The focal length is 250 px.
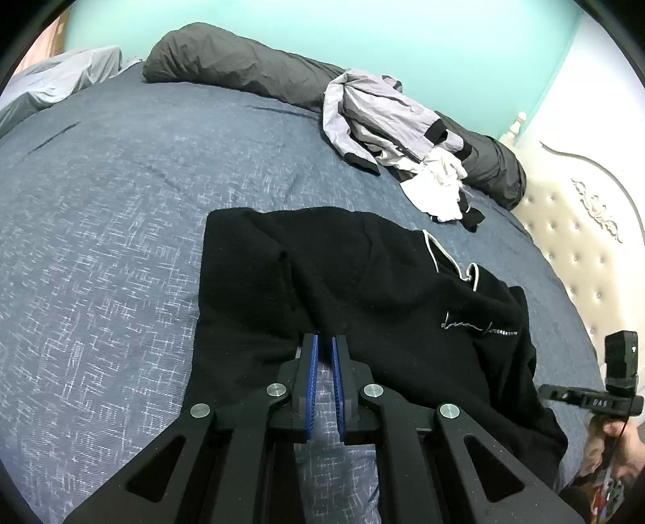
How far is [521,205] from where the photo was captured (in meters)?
0.862

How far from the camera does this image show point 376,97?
1.862ft

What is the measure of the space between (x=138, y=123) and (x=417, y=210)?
0.595 m

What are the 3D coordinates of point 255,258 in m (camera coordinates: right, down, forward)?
(-0.043, -0.011, 0.151)

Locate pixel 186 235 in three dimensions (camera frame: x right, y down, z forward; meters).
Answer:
(-0.132, -0.039, 0.210)

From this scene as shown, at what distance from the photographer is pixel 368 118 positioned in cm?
55.7

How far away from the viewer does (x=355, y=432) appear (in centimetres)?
6.2

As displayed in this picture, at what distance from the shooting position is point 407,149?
534mm

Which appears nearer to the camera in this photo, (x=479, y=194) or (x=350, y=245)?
(x=350, y=245)

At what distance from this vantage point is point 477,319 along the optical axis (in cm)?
25.4

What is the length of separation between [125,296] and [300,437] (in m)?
0.174

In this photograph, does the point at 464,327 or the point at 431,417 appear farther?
the point at 464,327

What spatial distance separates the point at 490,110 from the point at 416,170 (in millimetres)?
866

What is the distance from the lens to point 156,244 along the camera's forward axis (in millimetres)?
188

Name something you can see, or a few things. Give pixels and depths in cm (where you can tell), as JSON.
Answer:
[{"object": "hoodie", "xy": [363, 290], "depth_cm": 22.7}, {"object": "long dark bolster", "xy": [250, 69]}, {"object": "padded cream headboard", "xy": [581, 250]}]

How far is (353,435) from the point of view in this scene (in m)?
0.062

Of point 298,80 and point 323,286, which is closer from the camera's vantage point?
point 323,286

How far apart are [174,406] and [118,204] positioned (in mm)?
214
